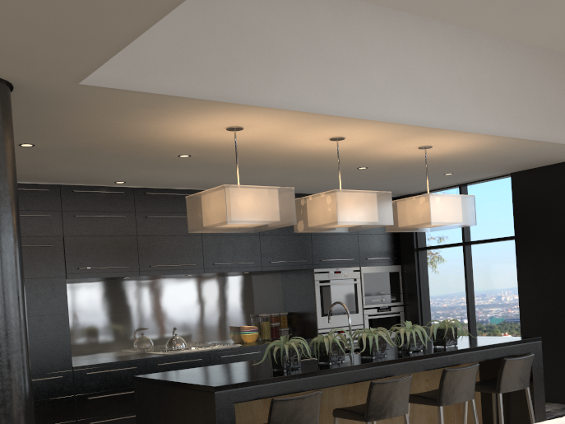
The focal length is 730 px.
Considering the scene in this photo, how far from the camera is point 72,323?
7.56 metres

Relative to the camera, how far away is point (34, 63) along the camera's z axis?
363 cm

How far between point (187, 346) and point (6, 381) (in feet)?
14.7

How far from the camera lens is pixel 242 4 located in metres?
4.63

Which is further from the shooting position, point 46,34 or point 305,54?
point 305,54

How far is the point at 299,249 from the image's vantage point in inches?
332

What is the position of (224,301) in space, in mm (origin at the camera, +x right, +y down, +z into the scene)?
(-680, 1059, 8580)

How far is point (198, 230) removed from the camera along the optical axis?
518cm

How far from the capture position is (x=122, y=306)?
7.88 meters

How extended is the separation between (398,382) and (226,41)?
243 centimetres

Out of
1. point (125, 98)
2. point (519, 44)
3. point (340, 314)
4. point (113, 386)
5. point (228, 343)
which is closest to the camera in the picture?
point (125, 98)

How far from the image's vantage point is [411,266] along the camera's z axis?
9.17 metres

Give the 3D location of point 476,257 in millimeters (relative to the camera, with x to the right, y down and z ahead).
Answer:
(2285, 525, 8422)

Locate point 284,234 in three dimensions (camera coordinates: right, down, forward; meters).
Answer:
(0.02, 0.26, 8.34)

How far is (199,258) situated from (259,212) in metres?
2.99

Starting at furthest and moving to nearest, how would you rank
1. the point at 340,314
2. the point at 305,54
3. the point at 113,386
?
the point at 340,314 > the point at 113,386 > the point at 305,54

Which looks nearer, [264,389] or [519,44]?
[264,389]

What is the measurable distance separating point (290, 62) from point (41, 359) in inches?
146

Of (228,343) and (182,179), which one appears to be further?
(228,343)

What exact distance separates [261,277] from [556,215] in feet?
11.6

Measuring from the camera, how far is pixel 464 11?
5.59 metres

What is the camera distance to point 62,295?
6.86 metres

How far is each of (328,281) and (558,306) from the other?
265 cm
